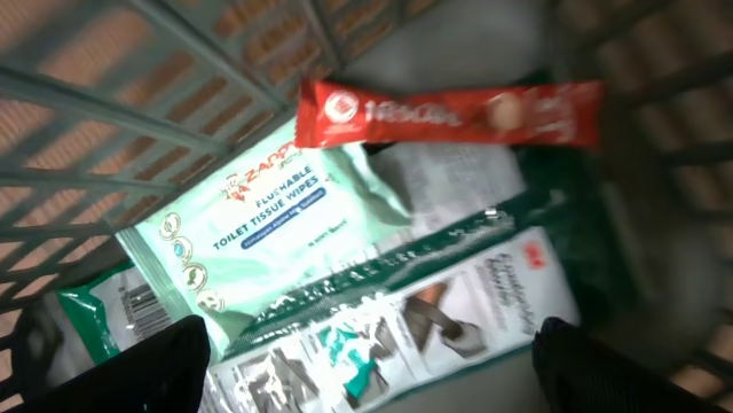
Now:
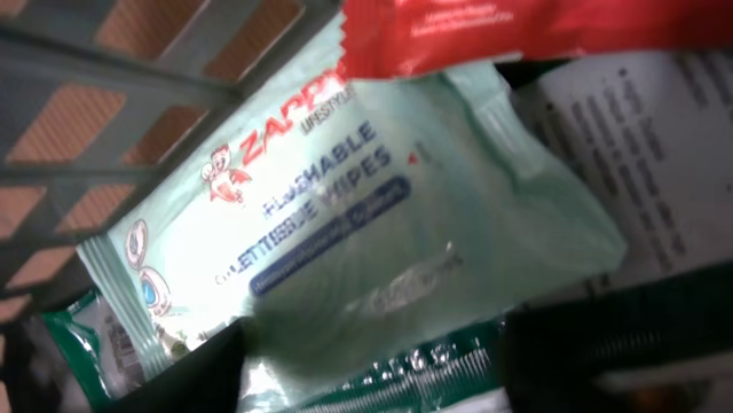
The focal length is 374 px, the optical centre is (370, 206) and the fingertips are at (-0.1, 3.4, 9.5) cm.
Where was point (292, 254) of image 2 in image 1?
[269, 224]
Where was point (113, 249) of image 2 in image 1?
[140, 235]
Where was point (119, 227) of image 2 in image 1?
[151, 219]
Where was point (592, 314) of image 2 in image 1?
[406, 251]
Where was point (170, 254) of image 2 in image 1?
[195, 229]
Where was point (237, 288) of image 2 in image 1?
[233, 246]
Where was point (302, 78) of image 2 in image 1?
[277, 145]
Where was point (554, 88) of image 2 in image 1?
[386, 156]
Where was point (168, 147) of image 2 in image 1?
[190, 175]
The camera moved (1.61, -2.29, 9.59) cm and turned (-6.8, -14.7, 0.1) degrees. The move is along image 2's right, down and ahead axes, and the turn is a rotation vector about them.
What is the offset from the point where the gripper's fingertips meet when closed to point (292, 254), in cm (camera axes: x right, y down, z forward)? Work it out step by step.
Match in image 1: (269, 224)
Lens distortion: small
Corrected for the turn = (269, 224) rotated by (6.8, 14.7, -0.1) degrees = (367, 180)
Shift in x = 367 − 292 = 75 px
Pixels from centre = 367 − 370 = -3 px
Depth = (focal length × move right − pixels from centre × move ahead) / shift = (374 × 1.61 − (-3) × 9.59) / 75 = (602.14 − (-28.77)) / 75 = 630.91 / 75 = 8.4 cm
Right of the camera = (x − centre x) × depth / focal length = (292 − 370) × 8.4 / 374 = -1.8 cm
Down from the camera = (y − centre y) × depth / focal length = (254 − 206) × 8.4 / 374 = 1.1 cm
From the fingertips = (right, down, depth) − fingertips = (-1.8, 1.1, 8.4) − (-0.1, 3.4, 9.5) = (-1.7, -2.3, -1.1) cm
Is that point where the fingertips would close? no
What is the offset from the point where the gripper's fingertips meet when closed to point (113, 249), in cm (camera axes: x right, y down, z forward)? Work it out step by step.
Match in image 1: (140, 235)
Lens distortion: small
Corrected for the turn = (140, 235) rotated by (6.8, 14.7, -0.1) degrees = (257, 190)
Shift in x = 257 − 113 = 144 px
Pixels from centre = 257 − 370 = -113 px
Depth = (focal length × move right − pixels from centre × move ahead) / shift = (374 × 1.61 − (-113) × 9.59) / 144 = (602.14 − (-1083.67)) / 144 = 1685.81 / 144 = 11.7 cm
Right of the camera = (x − centre x) × depth / focal length = (113 − 370) × 11.7 / 374 = -8.0 cm
Down from the camera = (y − centre y) × depth / focal length = (249 − 206) × 11.7 / 374 = 1.3 cm
From the fingertips = (right, down, depth) − fingertips = (-8.0, 1.3, 11.7) − (-0.1, 3.4, 9.5) = (-7.9, -2.1, 2.2) cm
Is that point where the fingertips would close? no
